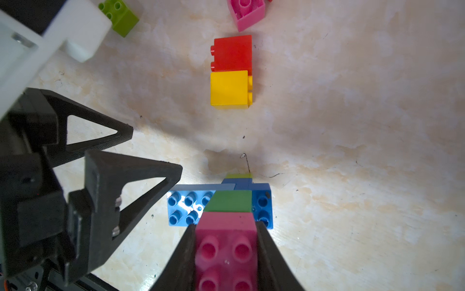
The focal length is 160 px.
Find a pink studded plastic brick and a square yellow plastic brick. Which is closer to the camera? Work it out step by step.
Pink studded plastic brick: at (225, 230), depth ≈ 7.6 cm
Square yellow plastic brick: at (231, 84), depth ≈ 16.5 cm
Compare the depths: 7.6 < 16.5
Closer: pink studded plastic brick
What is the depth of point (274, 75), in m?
0.19
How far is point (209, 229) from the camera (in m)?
0.08
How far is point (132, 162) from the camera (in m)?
0.11
